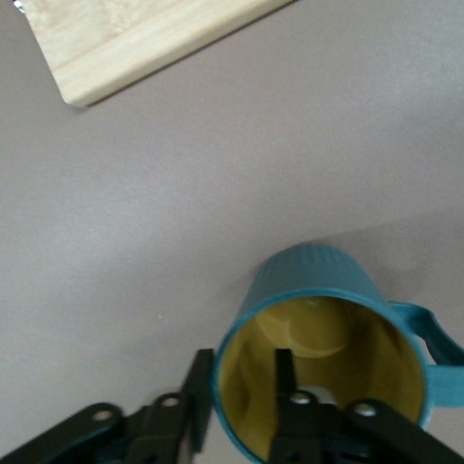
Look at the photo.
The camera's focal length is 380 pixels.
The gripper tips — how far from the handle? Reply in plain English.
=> Straight-line range from the fingertips to the handle: 8.6 cm.
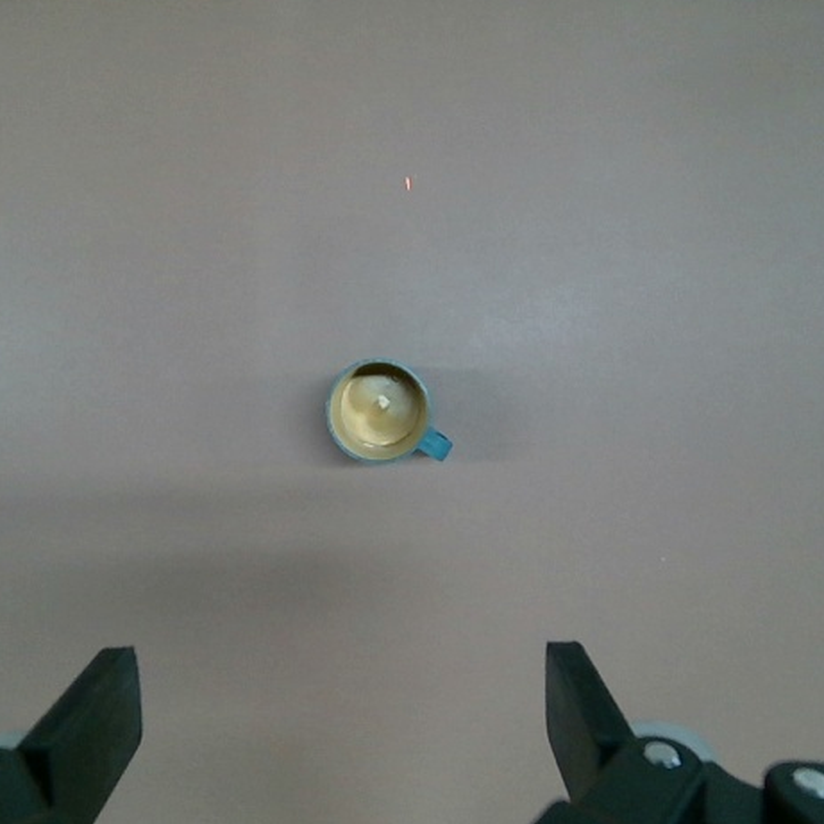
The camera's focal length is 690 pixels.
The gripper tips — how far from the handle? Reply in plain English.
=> Straight-line range from the fingertips to the handle: 44.6 cm.
